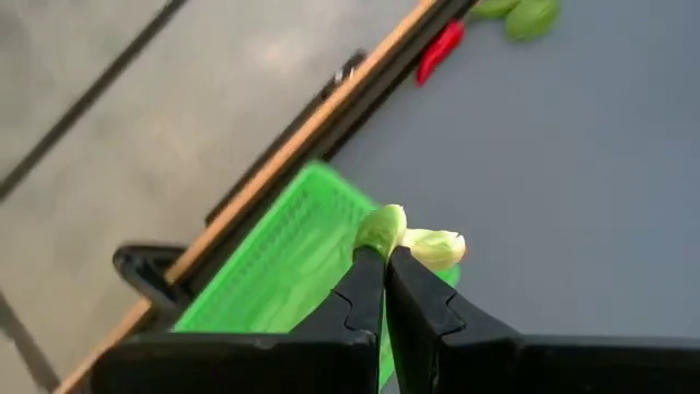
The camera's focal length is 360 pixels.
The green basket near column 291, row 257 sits 263 millimetres from the camera.
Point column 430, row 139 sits 273 millimetres from the camera.
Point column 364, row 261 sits 90 millimetres from the camera.
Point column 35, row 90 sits 1382 millimetres from the camera.
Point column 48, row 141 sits 1306 millimetres from the camera.
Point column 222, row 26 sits 1244 millimetres from the camera.
